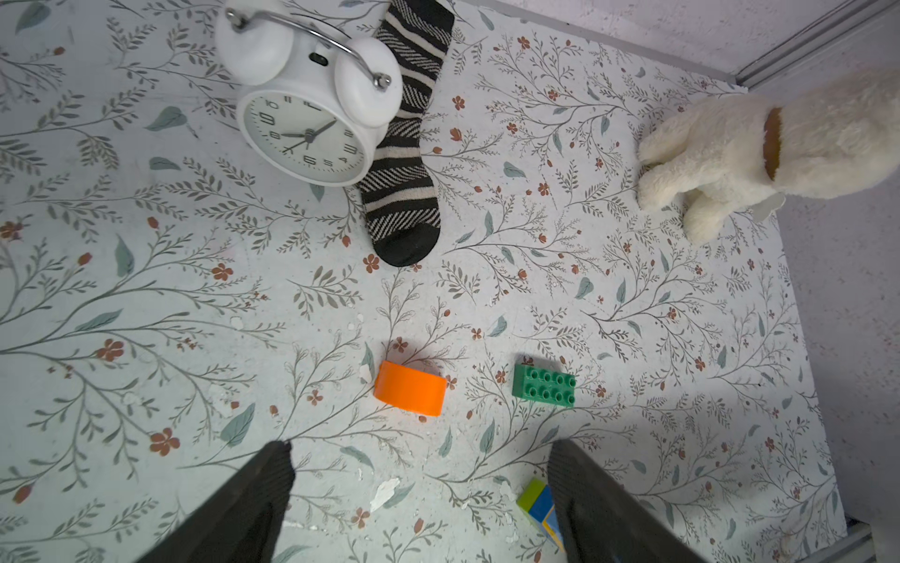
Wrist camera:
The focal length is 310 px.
- Give the lateral move that would center the gripper on the white alarm clock located at (312, 131). Give it in meters. Reply in plain English.
- 0.090 m to the left to line up with the white alarm clock located at (312, 131).
